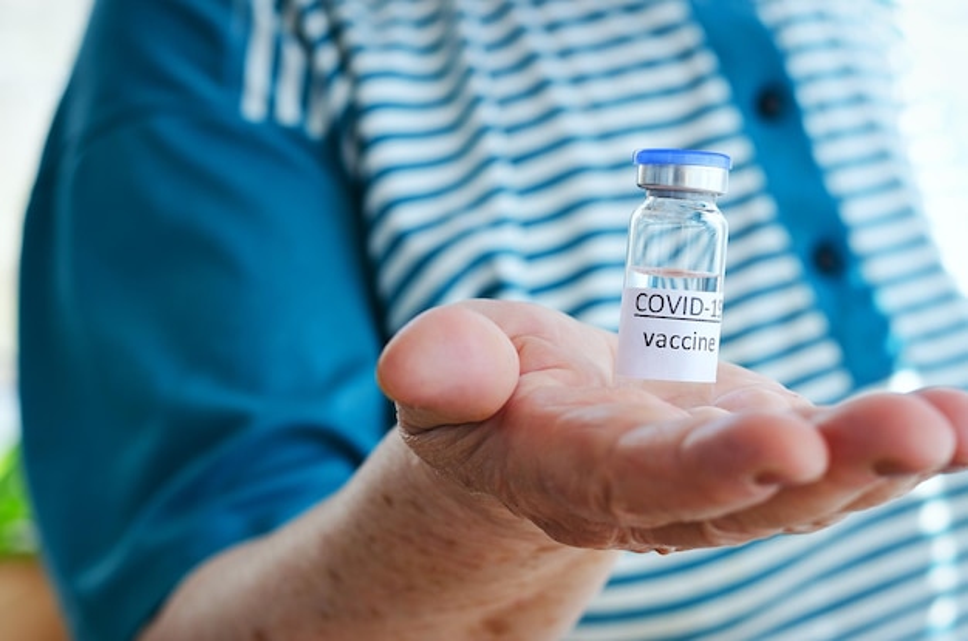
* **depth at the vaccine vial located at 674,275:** 0.297 meters
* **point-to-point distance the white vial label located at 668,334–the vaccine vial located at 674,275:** 0.016 meters
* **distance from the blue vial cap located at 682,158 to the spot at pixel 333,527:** 0.082 meters
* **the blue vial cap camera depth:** 0.285 meters
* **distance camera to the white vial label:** 0.285 meters
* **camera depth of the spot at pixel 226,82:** 0.387 meters
